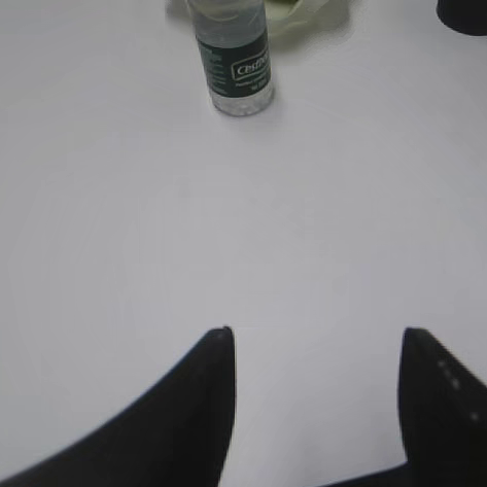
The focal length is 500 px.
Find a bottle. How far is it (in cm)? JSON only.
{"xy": [230, 26], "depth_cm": 38.7}
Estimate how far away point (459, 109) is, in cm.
46.6
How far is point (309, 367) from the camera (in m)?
0.340
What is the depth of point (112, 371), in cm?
34.0
